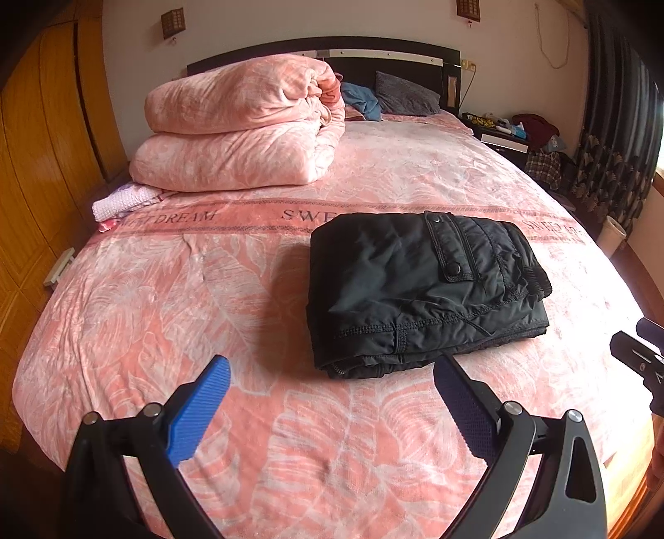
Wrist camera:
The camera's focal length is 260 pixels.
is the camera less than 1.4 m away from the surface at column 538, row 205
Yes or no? Yes
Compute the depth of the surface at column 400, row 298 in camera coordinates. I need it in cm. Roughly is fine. It's roughly 28 cm from the lens.
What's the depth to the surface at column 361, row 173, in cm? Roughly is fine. I'd say 66 cm.
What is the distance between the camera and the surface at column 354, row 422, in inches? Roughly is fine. 10 in, roughly.
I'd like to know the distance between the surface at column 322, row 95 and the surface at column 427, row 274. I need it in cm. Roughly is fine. roughly 78 cm
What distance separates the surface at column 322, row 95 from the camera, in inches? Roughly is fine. The depth is 28 in.
